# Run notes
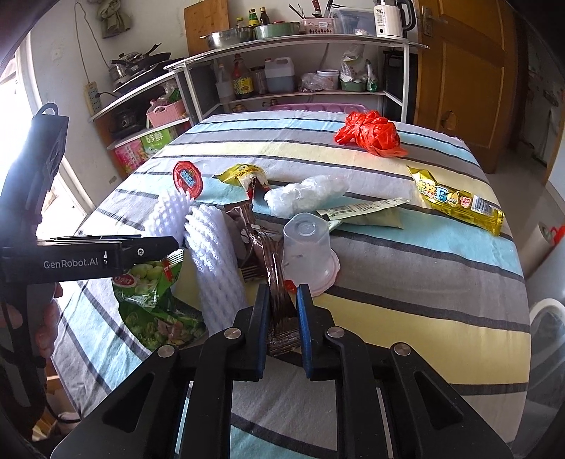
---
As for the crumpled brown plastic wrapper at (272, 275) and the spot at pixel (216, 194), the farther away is the spot at pixel (216, 194).
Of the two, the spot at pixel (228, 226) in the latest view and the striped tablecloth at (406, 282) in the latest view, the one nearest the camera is the striped tablecloth at (406, 282) in the latest view.
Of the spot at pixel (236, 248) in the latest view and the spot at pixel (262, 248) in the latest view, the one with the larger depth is the spot at pixel (236, 248) in the latest view.
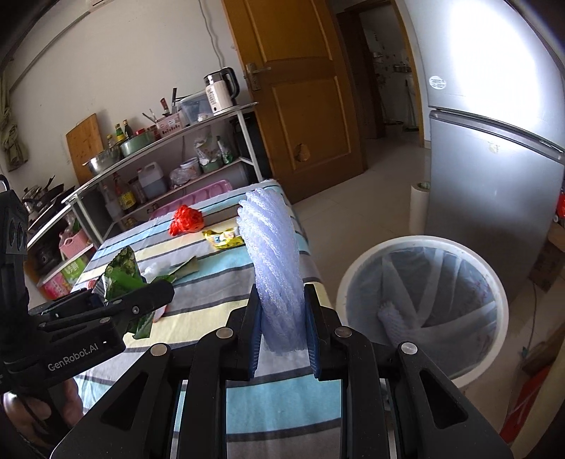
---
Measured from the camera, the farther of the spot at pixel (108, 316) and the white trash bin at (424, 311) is the white trash bin at (424, 311).
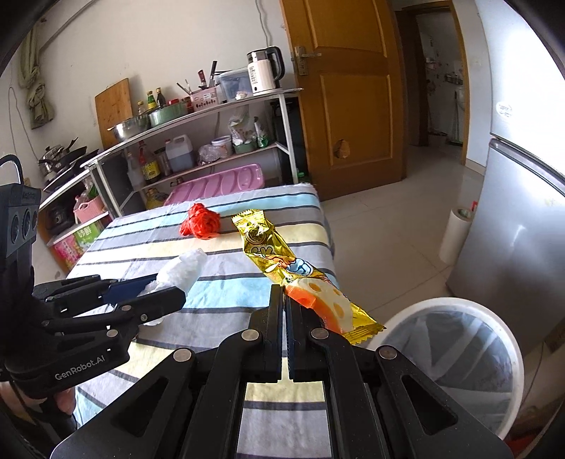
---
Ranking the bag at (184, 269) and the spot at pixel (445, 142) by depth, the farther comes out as the spot at pixel (445, 142).
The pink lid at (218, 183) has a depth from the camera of 107 centimetres.
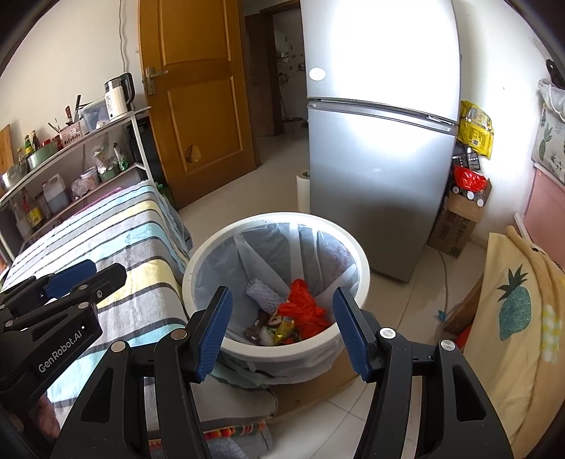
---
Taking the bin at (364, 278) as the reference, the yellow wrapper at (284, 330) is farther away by 9 centimetres.
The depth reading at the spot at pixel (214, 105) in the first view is 103 centimetres.
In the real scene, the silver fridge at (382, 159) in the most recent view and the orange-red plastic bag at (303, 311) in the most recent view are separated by 48 centimetres, point to point.
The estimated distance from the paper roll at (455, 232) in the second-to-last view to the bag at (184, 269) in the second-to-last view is 96 centimetres.
